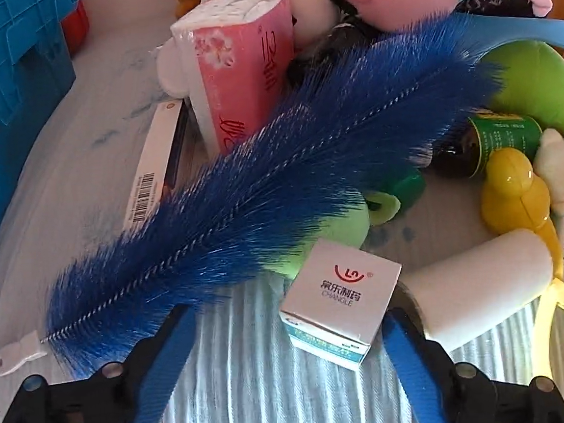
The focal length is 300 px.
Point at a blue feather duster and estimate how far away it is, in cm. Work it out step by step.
Position in the image: (342, 133)
Endpoints: (232, 151), (300, 240)
Span in the image = sqrt((300 - 232)^2 + (240 - 151)^2) = 112 px
True span ≈ 4.9 cm
Distance = focal length * true span / span in the image = 300 * 4.9 / 112 = 13.1 cm
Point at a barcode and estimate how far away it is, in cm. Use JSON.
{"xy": [146, 184], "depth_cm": 16.8}
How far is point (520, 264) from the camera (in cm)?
11.7
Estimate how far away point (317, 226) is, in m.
0.14
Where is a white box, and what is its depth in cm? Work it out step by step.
Position in the image: (334, 306)
Endpoints: (292, 283), (381, 319)
Span in the image = sqrt((381 - 292)^2 + (319 - 283)^2) = 96 px
True span ≈ 3.5 cm
Distance = focal length * true span / span in the image = 300 * 3.5 / 96 = 10.9 cm
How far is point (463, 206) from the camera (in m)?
0.19
